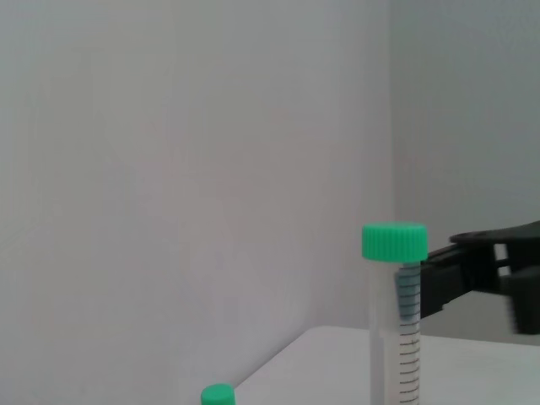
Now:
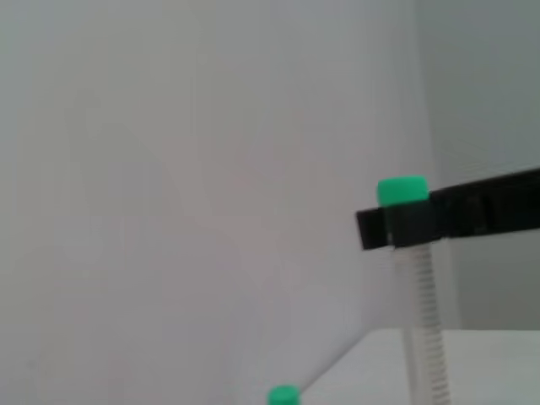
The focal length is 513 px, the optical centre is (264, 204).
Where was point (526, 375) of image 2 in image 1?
[462, 384]
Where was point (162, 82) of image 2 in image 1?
[124, 52]
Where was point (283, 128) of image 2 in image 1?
[247, 115]
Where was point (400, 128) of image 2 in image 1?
[363, 128]
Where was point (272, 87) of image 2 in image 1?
[240, 71]
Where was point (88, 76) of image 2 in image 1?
[43, 36]
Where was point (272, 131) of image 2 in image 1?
[237, 117]
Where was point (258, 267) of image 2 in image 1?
[209, 256]
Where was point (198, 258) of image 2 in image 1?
[147, 242]
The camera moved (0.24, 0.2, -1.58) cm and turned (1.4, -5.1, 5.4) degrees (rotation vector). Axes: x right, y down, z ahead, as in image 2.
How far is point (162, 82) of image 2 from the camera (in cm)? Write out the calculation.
Same point in image 1: (124, 52)
Lens distortion: small
With the camera's turn undone = (124, 52) rotated by (-1.4, 5.1, -5.4) degrees = (160, 80)
Disparity in x = 160 - 162 = -2 px, too small to triangulate
Estimated depth ≈ 46.7 cm
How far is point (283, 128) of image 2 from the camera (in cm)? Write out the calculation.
Same point in image 1: (247, 115)
Lens distortion: small
With the camera's turn undone = (247, 115) rotated by (-1.4, 5.1, -5.4) degrees = (285, 128)
Disparity in x = 285 - 283 = 2 px, too small to triangulate
Estimated depth ≈ 61.3 cm
